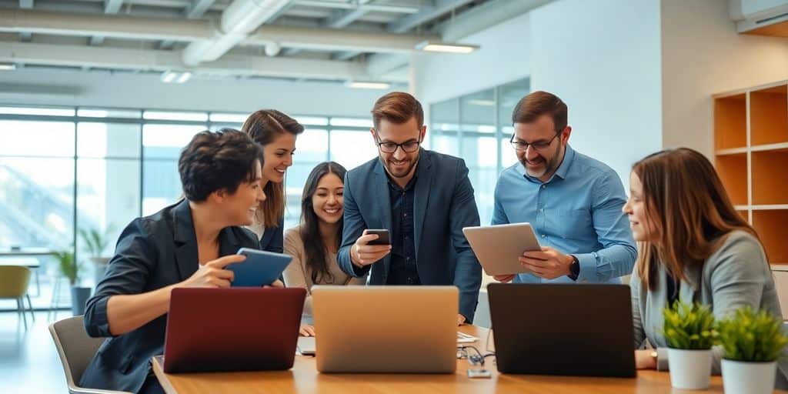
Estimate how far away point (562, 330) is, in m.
2.324
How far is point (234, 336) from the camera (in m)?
2.395
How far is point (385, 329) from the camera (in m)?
2.371
